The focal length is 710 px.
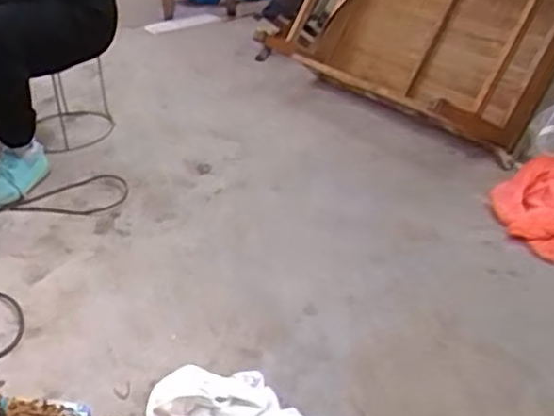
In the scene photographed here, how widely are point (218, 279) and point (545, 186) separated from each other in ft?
2.383

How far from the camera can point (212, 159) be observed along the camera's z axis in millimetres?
1942

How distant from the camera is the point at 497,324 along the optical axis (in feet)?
4.149

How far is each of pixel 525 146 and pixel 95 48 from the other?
1079 mm

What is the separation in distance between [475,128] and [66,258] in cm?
101.6

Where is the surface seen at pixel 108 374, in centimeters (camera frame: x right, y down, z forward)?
(-28.8, 28.4, 118.4)

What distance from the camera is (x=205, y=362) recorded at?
1194mm

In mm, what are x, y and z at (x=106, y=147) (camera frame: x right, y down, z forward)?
(-494, -175, 2021)

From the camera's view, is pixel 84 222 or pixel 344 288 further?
pixel 84 222

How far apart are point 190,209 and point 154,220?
9.0 centimetres

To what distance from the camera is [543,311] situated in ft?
4.252

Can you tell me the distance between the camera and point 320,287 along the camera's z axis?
1.336 m

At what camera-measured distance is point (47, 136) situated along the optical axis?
2.090 m

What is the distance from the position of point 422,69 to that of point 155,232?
2.792ft

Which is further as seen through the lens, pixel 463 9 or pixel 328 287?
pixel 463 9

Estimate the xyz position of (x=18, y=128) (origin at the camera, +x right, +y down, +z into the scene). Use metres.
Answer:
(-0.647, -0.199, 1.723)

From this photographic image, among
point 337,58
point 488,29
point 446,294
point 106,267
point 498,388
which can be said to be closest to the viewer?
point 498,388

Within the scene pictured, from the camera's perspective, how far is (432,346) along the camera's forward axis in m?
1.219

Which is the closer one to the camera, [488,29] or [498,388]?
[498,388]

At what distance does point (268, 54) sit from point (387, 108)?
602 millimetres

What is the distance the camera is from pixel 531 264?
1.440m

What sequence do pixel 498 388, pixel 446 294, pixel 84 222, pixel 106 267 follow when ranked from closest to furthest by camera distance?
1. pixel 498 388
2. pixel 446 294
3. pixel 106 267
4. pixel 84 222

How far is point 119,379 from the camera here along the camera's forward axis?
3.835ft
